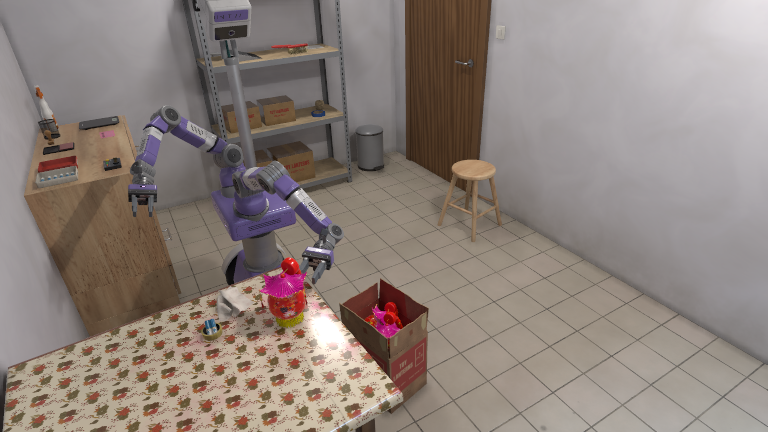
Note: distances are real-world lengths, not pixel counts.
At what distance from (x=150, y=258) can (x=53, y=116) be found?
3.821 feet

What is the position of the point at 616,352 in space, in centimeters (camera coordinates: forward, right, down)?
(222.2, 112.8, 66.2)

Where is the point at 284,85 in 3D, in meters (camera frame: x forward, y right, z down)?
(3.746, -0.814, -1.067)

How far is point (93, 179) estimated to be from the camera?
7.015 feet

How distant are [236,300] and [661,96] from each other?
6.997 feet

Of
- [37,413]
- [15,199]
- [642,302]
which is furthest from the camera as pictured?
[642,302]

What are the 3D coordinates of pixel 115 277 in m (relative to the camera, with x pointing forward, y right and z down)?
(2.360, -1.384, 0.317)

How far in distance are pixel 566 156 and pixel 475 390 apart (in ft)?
5.040

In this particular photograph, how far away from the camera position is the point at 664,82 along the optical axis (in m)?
2.179

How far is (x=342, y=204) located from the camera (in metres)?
3.638

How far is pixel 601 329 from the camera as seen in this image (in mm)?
2358

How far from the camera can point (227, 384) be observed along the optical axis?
46.40 inches

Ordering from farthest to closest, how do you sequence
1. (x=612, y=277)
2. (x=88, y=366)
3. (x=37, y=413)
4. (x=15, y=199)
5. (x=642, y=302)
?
1. (x=612, y=277)
2. (x=642, y=302)
3. (x=15, y=199)
4. (x=88, y=366)
5. (x=37, y=413)

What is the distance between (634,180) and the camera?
2451 mm

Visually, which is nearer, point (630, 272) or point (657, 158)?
point (657, 158)

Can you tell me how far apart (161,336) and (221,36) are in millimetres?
1111

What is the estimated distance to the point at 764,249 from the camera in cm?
200.8

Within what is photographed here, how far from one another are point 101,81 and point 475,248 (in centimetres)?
275.8

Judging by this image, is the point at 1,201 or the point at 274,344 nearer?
the point at 274,344

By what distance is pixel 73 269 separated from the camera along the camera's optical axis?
2240 mm

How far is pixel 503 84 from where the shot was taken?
10.120 ft

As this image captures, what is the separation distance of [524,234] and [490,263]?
1.467ft

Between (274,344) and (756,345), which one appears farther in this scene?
(756,345)
